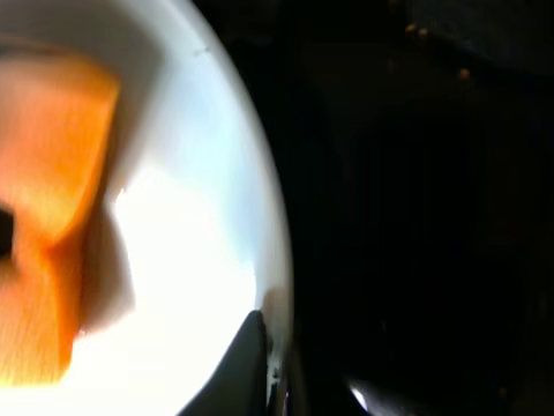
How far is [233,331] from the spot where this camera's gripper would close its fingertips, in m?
0.015

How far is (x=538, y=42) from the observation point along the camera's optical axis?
0.074m

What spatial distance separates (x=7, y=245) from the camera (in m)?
0.094

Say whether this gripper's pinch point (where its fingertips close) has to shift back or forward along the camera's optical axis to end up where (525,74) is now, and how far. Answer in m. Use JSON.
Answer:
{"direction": "back", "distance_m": 0.020}

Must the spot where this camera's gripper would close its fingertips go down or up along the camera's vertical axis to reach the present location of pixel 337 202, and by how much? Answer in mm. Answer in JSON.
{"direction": "up", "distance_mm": 36}

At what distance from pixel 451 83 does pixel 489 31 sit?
12 millimetres

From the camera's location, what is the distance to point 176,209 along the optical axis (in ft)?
0.346

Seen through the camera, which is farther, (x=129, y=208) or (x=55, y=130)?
(x=129, y=208)

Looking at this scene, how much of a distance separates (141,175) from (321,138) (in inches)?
2.06

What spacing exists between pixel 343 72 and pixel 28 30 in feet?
0.305

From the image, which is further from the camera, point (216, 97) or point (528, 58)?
point (216, 97)

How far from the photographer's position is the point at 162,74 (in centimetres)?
10.1

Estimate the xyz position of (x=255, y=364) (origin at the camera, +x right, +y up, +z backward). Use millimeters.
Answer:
(-4, -29, -69)

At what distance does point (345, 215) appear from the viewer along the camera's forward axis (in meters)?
0.090

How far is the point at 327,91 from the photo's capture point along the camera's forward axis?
0.088 metres

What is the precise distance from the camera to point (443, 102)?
8.0cm

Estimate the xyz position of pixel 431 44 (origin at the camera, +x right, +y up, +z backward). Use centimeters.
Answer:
(3.3, 3.5, -7.9)

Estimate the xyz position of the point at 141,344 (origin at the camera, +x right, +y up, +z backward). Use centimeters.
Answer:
(-4.1, -4.2, -11.3)

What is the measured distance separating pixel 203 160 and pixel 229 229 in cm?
2.0

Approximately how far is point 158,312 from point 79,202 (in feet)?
0.129

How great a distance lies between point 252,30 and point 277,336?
0.076 meters

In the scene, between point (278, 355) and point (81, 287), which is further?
point (81, 287)

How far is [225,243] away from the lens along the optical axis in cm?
10.3

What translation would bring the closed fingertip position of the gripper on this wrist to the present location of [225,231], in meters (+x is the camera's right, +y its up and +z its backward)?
(-0.013, 0.028, -0.007)

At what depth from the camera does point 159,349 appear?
11.2 cm
